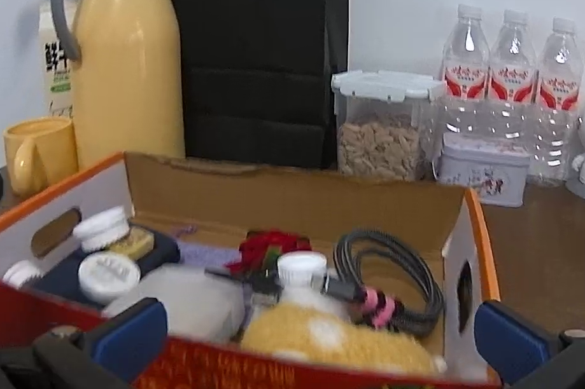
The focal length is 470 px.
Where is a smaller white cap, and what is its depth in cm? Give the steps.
Pixel: (298, 267)
Edge pixels: (277, 269), (326, 268)
Span in pixels = sqrt((326 - 277)^2 + (269 - 268)^2) = 49 px
Actual span ≈ 2.9 cm
Depth = focal length * actual span / span in pixels = 470 * 2.9 / 49 = 27.8 cm
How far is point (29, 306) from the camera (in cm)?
21.5
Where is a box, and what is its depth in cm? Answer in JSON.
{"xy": [227, 388], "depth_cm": 20.2}
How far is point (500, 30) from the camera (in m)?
0.575
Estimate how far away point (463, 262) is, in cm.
32.5
